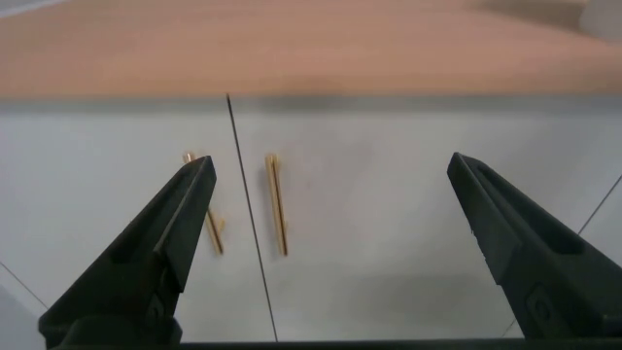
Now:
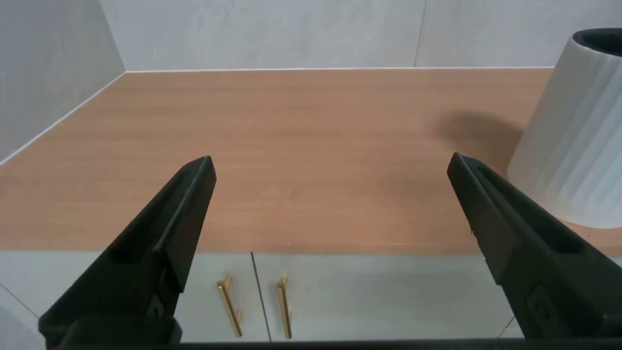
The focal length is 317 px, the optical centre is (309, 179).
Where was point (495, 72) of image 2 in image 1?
out of view
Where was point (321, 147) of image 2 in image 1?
[332, 21]
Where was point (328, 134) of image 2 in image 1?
[341, 15]
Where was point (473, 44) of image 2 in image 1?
out of view
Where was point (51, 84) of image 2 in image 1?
out of view
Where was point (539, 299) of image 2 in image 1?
on the gripper
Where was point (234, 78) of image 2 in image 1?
out of view
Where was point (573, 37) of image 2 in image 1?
out of view
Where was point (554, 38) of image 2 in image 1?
out of view
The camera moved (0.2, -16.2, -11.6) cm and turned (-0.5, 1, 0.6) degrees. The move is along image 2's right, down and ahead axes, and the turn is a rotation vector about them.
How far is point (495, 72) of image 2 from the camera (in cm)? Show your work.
Match in image 1: out of view, so can't triangulate
Depth by eye ≈ 82.1 cm
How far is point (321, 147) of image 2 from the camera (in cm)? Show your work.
Match in image 1: (332, 21)
Lens distortion: small
Without the rotation = (332, 21) rotated by (0.5, -1, -0.6) degrees = (325, 17)
Parallax in y = 17 - 147 = -130 px
Pixels from centre = 17 - 179 = -162 px
Depth = (focal length · move down - pixels from centre · move ahead) / parallax = (317 · (-16.2) - (-162) · (-11.6)) / (-130) = (-5135.4 - 1879.2) / (-130) = -7014.6 / (-130) = 54.0 cm
